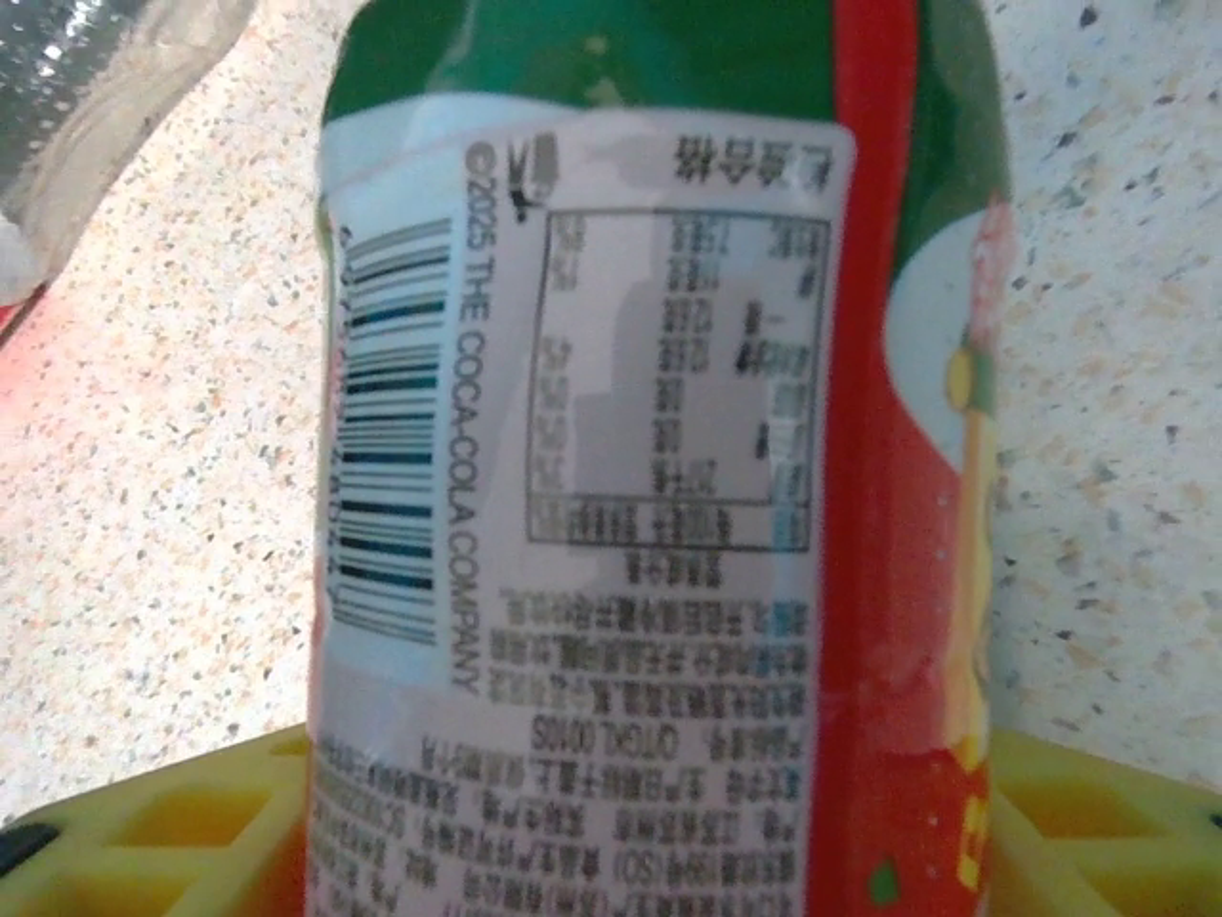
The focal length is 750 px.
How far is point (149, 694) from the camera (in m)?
0.176
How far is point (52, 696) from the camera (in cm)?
19.4
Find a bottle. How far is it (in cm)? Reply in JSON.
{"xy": [669, 258], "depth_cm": 5.0}
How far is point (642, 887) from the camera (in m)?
0.049
